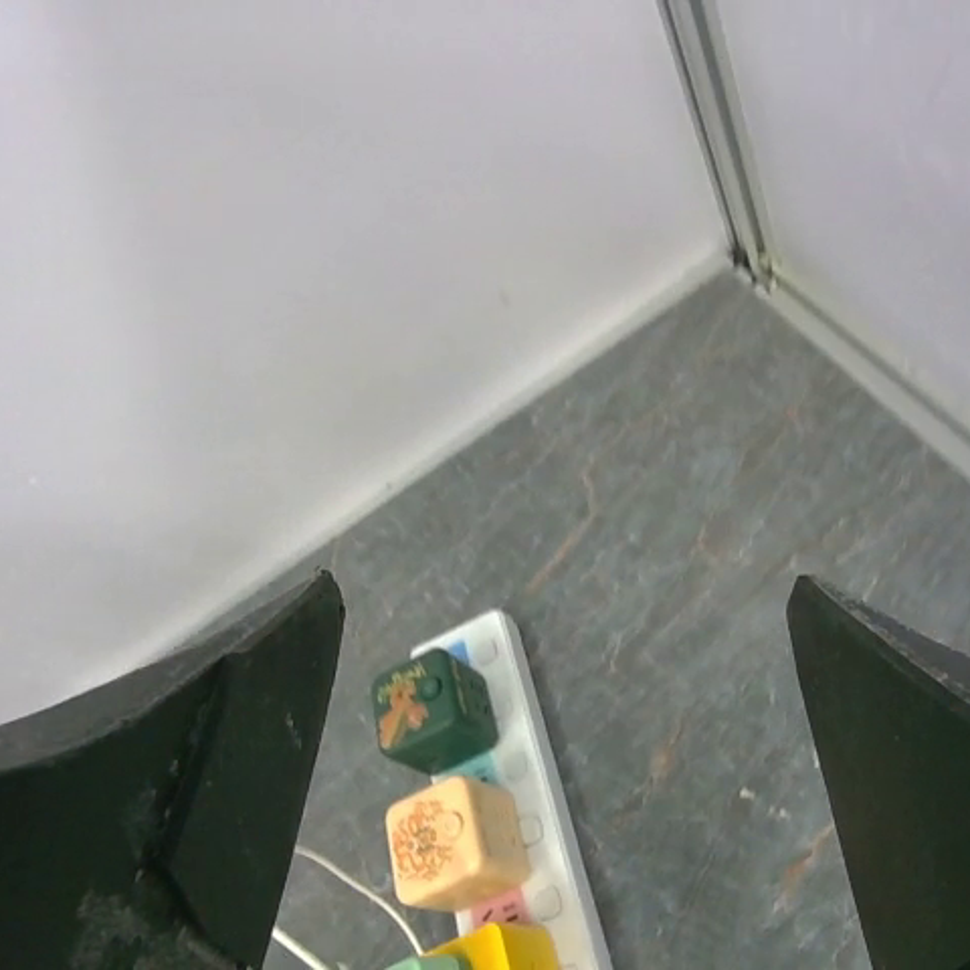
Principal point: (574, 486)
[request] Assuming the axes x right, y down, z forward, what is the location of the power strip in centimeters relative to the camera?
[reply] [-1.2, 23.6, 44.8]
